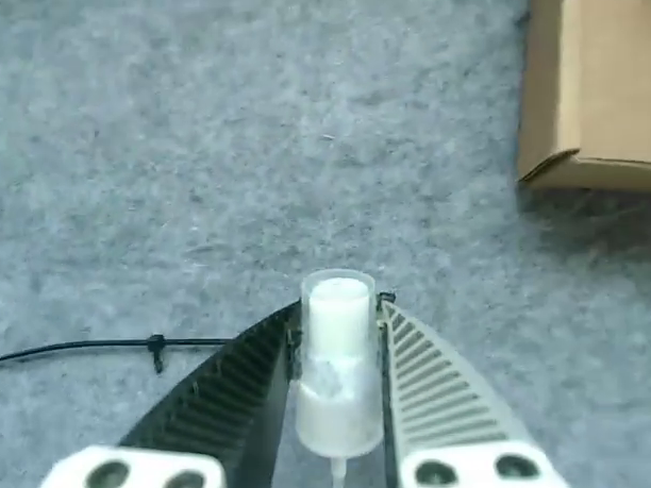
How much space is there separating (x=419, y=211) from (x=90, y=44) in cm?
13.8

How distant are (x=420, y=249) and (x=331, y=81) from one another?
0.065 m

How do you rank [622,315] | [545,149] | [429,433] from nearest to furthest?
[429,433], [545,149], [622,315]

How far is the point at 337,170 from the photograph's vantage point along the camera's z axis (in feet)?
0.533

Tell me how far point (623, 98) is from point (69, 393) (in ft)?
0.692

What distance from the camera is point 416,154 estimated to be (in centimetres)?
15.8

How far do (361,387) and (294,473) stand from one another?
0.059m

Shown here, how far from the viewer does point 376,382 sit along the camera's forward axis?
0.124 m

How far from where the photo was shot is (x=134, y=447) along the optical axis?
0.263 feet

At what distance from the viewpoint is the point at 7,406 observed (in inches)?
7.09

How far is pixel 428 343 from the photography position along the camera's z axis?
11.2cm

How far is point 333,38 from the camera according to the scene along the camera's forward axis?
0.543ft

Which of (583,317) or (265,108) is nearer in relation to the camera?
(583,317)

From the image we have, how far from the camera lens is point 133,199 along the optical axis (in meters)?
0.175

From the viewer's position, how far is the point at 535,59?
138mm

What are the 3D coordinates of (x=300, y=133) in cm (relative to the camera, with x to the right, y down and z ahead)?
(-0.9, -3.8, 16.5)

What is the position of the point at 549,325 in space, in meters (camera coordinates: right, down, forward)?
(0.069, 0.025, 0.149)

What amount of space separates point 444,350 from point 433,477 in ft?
0.119

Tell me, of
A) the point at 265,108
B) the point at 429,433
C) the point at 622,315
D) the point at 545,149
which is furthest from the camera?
the point at 265,108

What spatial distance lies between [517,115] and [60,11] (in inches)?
6.81

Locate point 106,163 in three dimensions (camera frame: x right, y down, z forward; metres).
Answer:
(-0.081, -0.030, 0.178)

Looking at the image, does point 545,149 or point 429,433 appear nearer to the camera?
point 429,433

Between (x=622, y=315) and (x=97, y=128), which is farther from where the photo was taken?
(x=97, y=128)
